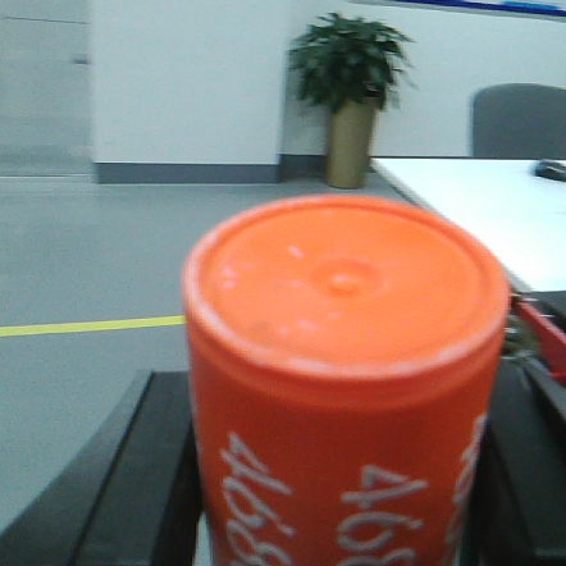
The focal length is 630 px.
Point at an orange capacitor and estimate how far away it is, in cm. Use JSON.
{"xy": [348, 374], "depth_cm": 7.2}
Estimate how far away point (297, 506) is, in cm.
8.1
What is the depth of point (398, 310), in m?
0.08
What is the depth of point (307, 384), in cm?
7.2
